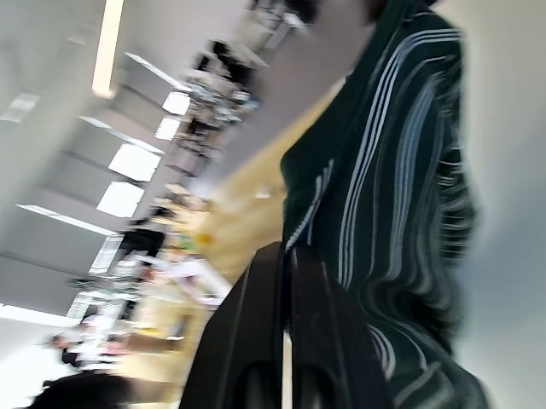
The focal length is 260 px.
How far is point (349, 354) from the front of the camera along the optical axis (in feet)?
0.179

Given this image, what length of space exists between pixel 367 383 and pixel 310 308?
0.75 inches

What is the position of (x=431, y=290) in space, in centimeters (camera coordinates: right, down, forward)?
(12.1, 5.5, 20.5)

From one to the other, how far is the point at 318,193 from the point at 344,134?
0.027m

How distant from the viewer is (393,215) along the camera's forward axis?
0.148 m

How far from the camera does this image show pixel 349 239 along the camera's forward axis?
12.4cm

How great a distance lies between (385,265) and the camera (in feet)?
0.504

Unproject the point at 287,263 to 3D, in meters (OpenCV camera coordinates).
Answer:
(0.003, 0.014, 0.084)

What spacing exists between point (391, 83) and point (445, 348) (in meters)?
0.246

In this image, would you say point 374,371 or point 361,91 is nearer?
point 374,371

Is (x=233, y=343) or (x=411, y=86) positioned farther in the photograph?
(x=411, y=86)

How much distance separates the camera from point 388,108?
0.122 m

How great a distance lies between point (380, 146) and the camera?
12.5cm

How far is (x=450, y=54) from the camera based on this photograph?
0.130 meters

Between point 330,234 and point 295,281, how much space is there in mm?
48

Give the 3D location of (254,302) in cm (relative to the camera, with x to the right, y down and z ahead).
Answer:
(-0.6, 2.1, 6.6)

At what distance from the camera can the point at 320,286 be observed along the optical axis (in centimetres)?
6.9

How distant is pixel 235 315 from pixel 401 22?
0.442 ft

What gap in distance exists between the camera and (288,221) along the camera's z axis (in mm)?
99

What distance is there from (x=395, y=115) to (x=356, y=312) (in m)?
0.105
